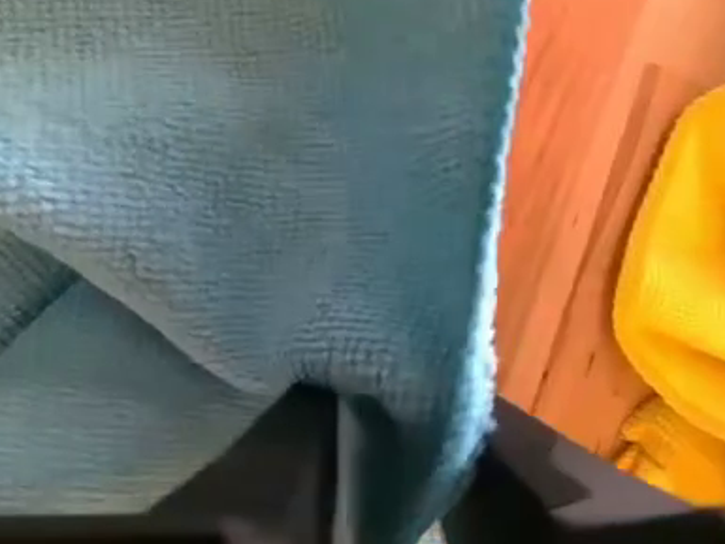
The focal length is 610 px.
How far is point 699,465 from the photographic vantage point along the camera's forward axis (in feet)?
0.521

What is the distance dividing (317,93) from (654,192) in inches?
3.67

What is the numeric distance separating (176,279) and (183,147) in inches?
0.89

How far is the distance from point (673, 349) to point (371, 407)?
10.4 centimetres

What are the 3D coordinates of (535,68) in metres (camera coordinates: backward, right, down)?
(-0.138, 0.038, -0.045)

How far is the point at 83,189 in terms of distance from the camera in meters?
0.095

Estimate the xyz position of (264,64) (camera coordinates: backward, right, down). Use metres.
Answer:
(-0.106, -0.017, -0.036)

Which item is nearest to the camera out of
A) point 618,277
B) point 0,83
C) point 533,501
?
point 533,501

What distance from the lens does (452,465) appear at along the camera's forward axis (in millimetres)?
81

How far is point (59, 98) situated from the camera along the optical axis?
0.096 m

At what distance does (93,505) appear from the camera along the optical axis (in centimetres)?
9.8

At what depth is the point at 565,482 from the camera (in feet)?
0.211

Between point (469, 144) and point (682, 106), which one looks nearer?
point (469, 144)

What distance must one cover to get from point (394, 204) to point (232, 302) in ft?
0.103

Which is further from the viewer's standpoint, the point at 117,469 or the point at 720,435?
the point at 720,435

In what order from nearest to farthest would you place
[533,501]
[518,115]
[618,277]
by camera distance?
[533,501] → [518,115] → [618,277]

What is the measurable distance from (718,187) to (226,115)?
120 mm

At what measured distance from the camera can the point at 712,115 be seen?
0.149 meters

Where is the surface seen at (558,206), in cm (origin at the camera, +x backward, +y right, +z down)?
(-14.8, 4.6, -1.6)

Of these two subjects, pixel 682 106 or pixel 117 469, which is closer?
pixel 117 469

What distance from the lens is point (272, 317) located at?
100mm

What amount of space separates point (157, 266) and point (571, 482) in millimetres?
69

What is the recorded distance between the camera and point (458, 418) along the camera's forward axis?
0.269ft
